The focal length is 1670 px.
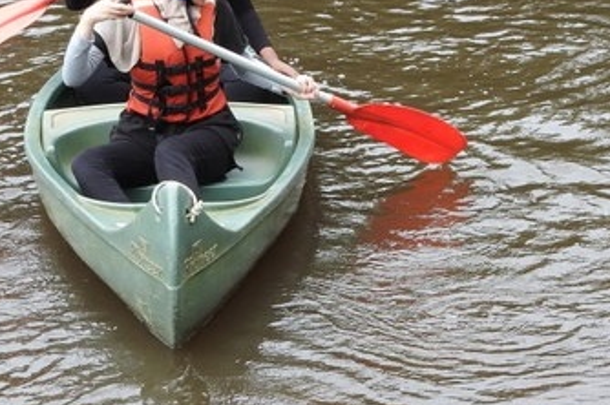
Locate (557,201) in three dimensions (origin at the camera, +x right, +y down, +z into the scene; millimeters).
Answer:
(906, -4, 5998)

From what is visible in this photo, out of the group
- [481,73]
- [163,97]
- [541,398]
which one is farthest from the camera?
[481,73]

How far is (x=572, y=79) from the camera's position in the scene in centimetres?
714

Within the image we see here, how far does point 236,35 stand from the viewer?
5825 millimetres

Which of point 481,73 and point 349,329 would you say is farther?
point 481,73

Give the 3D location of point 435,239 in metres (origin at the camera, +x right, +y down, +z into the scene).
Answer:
(0.45, 0.13, 5.77)

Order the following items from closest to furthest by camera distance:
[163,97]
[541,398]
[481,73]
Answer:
1. [541,398]
2. [163,97]
3. [481,73]

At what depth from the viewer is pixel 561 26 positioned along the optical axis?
306 inches

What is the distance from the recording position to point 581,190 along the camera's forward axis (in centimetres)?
607

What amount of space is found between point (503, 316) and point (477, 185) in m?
1.07

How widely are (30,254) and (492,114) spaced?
2.09 metres

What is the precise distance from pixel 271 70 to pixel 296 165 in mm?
347

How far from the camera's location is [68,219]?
5395mm

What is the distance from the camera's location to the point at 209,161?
5614 mm

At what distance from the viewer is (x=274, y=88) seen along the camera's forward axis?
5.87m

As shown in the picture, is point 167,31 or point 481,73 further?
point 481,73

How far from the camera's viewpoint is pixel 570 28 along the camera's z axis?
25.4ft

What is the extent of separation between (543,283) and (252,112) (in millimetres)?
1317

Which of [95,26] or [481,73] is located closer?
[95,26]

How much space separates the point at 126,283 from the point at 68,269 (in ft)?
2.01

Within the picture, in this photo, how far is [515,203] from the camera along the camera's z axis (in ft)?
19.7

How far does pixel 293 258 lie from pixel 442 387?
3.42 ft

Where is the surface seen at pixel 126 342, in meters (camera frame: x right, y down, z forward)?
(-0.55, 0.43, 5.17)
